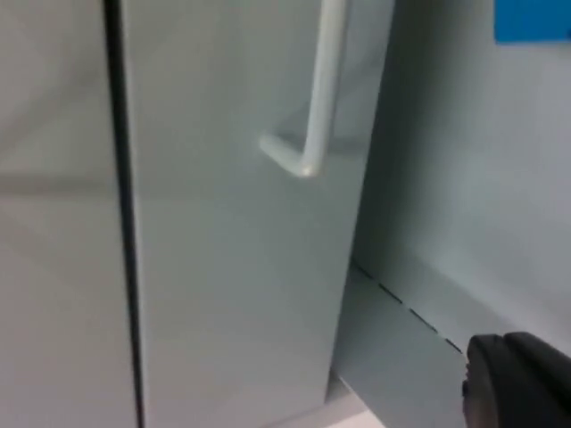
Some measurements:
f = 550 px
(1) Tell me which of the spot at pixel column 76, row 219 and the spot at pixel column 338, row 165 sits nearer to the lens. Tell me briefly.
Solution: Going with the spot at pixel column 76, row 219.
(2) Tell me which of the spot at pixel column 190, row 205 and the spot at pixel column 536, row 325 sits nearer to the lens. Tell me briefly.
Solution: Going with the spot at pixel column 190, row 205.
(3) Find the distance between the spot at pixel column 166, row 159 and the camera. Give it in millimetres. Tell me briefly.
Solution: About 144 millimeters from the camera.
(4) i need the depth for the spot at pixel column 278, row 154
Give it in millimetres. Tell me briefly.
Solution: About 151 millimeters from the camera.
(5) Are the camera and the spot at pixel column 127, row 287 less than 73 millimeters apart?
Solution: No.
